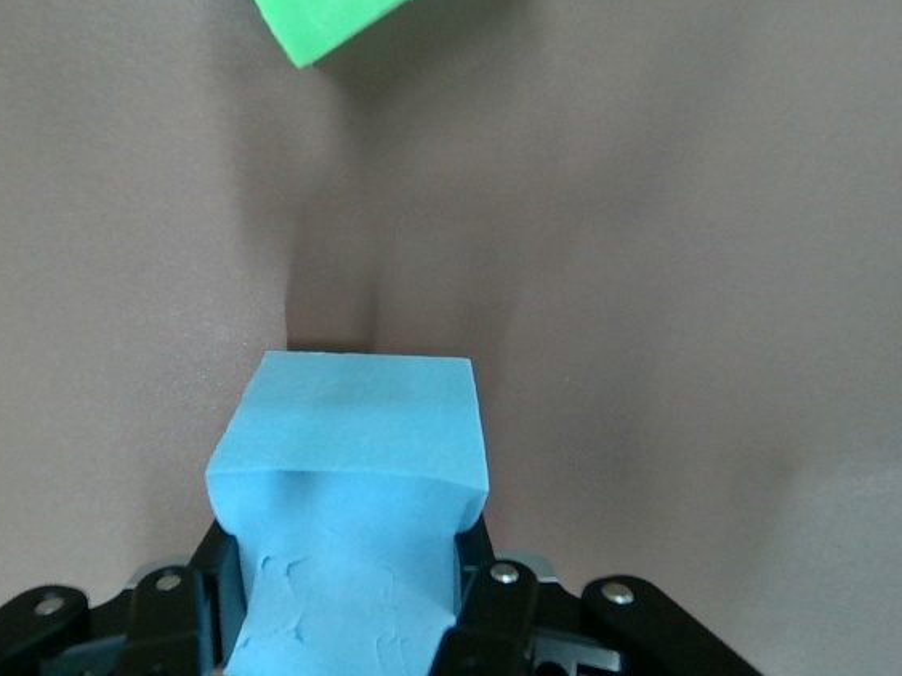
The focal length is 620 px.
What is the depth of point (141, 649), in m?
0.089
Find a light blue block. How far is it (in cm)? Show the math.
Position in the image: (348, 474)
Edges: (217, 514), (479, 514)
Span in pixels = 479 - 217 = 262 px
Physical span ~ 5.4 cm
Depth = focal length * physical span / span in pixels = 620 * 5.4 / 262 = 12.8 cm
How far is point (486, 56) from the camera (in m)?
0.168
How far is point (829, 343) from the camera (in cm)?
20.7
